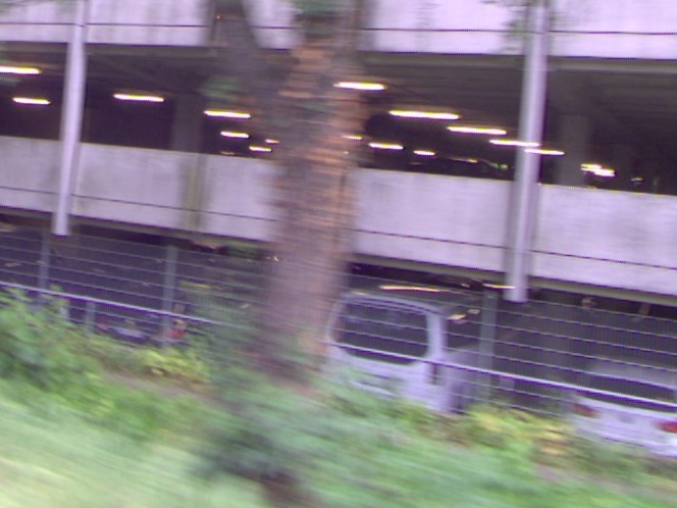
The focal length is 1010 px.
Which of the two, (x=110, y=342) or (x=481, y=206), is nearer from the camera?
(x=481, y=206)

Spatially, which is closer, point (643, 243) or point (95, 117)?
point (643, 243)

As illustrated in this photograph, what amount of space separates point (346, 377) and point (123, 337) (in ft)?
11.2

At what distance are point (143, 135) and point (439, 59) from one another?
19763 mm

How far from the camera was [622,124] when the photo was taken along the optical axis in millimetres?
20854

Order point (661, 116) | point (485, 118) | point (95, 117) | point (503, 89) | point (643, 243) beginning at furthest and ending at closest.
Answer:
point (95, 117) → point (485, 118) → point (661, 116) → point (503, 89) → point (643, 243)

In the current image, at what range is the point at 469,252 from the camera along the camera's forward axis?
14398mm

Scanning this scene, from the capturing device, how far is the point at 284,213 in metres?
5.63

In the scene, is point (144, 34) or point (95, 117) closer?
point (144, 34)

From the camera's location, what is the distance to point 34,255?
17165 millimetres

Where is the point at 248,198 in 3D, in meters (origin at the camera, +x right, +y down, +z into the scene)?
(-1.41, -0.83, 15.54)

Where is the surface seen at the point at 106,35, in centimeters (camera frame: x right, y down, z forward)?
(-387, -351, 1630)

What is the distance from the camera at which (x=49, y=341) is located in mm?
16376

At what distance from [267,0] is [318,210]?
10420 millimetres

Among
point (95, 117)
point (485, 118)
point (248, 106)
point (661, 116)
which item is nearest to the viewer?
point (248, 106)

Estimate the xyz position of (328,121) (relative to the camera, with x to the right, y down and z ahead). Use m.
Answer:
(-0.06, -0.70, 5.59)

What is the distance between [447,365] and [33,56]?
10067 mm

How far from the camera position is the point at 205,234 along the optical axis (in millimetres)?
15940

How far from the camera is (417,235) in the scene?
14.7m

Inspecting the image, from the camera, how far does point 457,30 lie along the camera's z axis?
14388 millimetres

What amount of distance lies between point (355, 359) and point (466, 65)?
4.48 meters

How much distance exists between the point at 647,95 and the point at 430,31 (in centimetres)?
429

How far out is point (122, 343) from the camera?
15.5m
